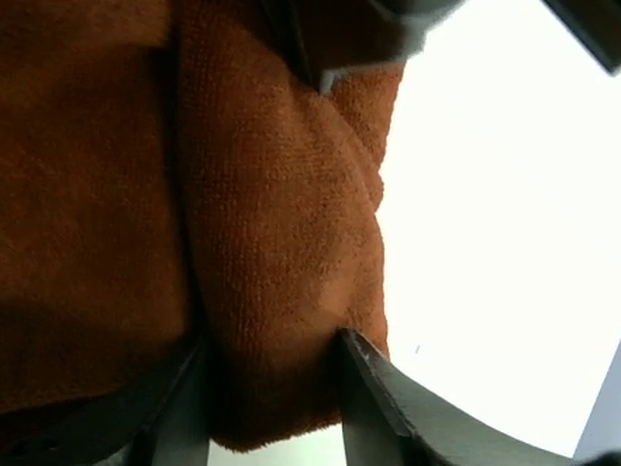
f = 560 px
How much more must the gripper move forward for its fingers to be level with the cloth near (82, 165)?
13 millimetres.
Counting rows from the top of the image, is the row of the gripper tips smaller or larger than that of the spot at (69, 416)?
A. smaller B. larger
A
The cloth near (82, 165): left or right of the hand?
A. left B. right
A
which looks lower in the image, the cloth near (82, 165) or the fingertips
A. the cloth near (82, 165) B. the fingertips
B
